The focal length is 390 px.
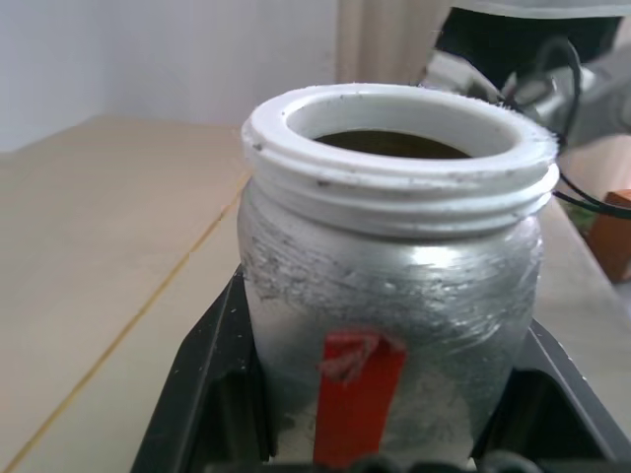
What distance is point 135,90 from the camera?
2.718 ft

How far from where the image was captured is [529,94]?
271mm

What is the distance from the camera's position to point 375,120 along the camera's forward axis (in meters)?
0.067

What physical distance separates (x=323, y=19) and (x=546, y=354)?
0.862 metres

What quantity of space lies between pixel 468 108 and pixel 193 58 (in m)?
0.867

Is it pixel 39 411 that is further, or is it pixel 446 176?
pixel 39 411

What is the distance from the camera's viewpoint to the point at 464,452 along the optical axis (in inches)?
2.54

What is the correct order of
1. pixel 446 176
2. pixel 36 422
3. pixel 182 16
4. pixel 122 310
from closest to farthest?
pixel 446 176, pixel 36 422, pixel 122 310, pixel 182 16

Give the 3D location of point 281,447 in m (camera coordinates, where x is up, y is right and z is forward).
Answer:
(-0.036, -0.006, 0.066)

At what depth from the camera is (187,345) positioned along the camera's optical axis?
6.3cm

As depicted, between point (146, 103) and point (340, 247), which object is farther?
point (146, 103)

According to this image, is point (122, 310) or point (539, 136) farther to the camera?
point (122, 310)

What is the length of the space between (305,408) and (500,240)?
0.127 feet

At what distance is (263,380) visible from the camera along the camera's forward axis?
0.063m

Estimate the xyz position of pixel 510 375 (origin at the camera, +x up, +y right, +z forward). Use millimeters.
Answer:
(-22, 31, 62)

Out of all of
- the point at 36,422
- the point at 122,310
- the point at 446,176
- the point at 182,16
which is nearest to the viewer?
the point at 446,176

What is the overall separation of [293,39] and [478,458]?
86.2cm

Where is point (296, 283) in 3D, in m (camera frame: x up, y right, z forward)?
(-0.006, -0.003, 0.055)

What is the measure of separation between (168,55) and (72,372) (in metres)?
0.748

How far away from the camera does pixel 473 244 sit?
0.178 ft

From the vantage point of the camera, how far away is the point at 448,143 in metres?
0.067

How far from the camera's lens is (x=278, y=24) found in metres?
0.786
